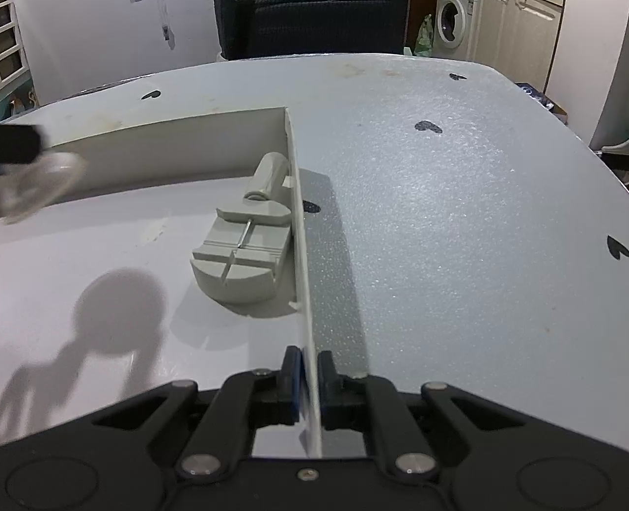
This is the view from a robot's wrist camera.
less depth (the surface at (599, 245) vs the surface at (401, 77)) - the surface at (599, 245)
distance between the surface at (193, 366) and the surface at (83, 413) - 6.6 cm
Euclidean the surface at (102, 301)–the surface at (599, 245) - 35.1 cm
